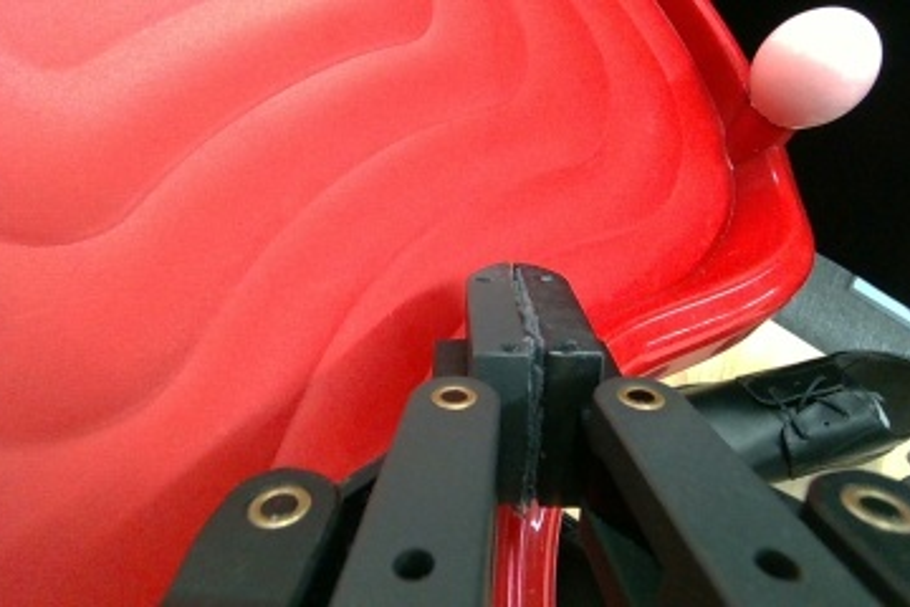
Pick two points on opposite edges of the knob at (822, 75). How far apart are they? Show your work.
Actual size ~ 2.9 cm
Opposite edges: (777, 30), (854, 107)
Size in pixels = sqrt((854 - 777)**2 + (107 - 30)**2) = 109 px
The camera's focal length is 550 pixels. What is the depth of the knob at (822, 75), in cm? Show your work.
Depth = focal length * actual size / size in pixels = 550 * 2.9 / 109 = 14.6 cm
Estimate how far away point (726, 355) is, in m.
0.530
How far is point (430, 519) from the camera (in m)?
0.053
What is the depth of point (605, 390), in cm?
7.4
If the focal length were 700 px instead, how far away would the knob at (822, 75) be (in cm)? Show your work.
Depth = focal length * actual size / size in pixels = 700 * 2.9 / 109 = 18.6 cm
